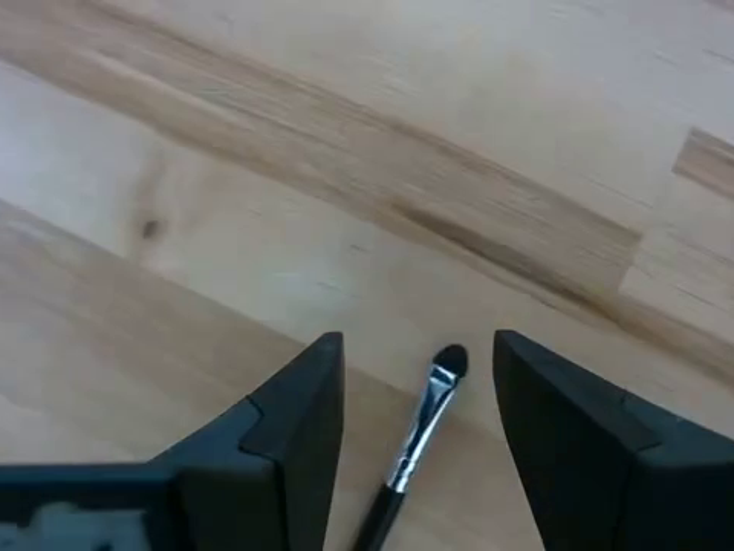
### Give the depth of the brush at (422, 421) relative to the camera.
about 12.0 cm

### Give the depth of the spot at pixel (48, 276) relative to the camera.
about 12.8 cm

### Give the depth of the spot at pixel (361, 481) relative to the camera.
about 12.2 cm

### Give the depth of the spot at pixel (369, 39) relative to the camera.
about 12.1 cm

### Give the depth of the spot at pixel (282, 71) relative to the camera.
about 12.3 cm

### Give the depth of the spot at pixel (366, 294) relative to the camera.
about 12.2 cm

